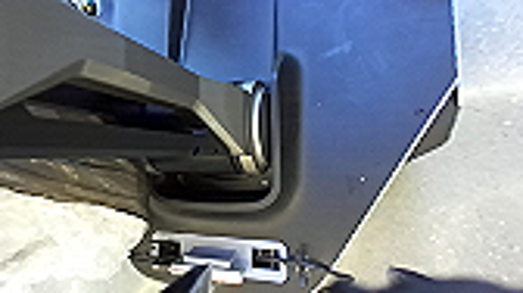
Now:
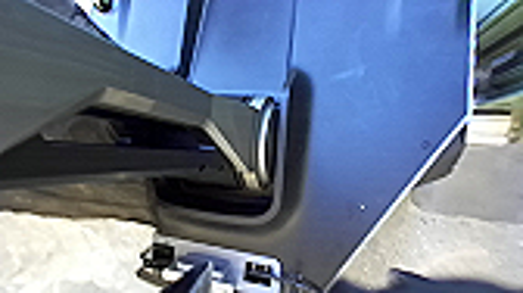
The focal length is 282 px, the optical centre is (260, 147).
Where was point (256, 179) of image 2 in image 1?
[253, 161]
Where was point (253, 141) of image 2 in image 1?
[247, 125]
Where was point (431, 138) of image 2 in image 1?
[424, 105]
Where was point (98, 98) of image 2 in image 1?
[78, 70]
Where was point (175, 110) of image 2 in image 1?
[162, 89]
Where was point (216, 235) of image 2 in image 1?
[218, 225]
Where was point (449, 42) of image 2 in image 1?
[430, 8]
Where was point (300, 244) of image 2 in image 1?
[303, 225]
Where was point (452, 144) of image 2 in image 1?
[446, 107]
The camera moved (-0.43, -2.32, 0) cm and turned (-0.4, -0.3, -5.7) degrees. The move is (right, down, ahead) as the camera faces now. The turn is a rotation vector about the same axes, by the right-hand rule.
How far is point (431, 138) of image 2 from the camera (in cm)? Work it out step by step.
Same point in image 1: (424, 105)
Lens distortion: small
With the camera's turn undone = (424, 105) rotated by (0.4, 0.3, 5.7) degrees = (430, 119)
Shift in y = 119 - 138 = -19 px
Pixels from centre = 119 - 147 = -28 px
Depth = (focal length · move down - pixels from centre · move ahead) / shift = (282 · (-2.32) - (-28) · 0) / (-19) = (-654.24 - 0) / (-19) = -654.24 / (-19) = 34.4 cm
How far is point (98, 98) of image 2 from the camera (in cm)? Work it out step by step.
Same point in image 1: (78, 70)
Lens distortion: small
With the camera's turn undone = (78, 70) rotated by (0.4, 0.3, 5.7) degrees = (88, 51)
Shift in y = 51 - 98 = -47 px
Pixels from centre = 51 - 147 = -96 px
Depth = (focal length · move down - pixels from centre · move ahead) / shift = (282 · (-2.32) - (-96) · 0) / (-47) = (-654.24 - 0) / (-47) = -654.24 / (-47) = 13.9 cm
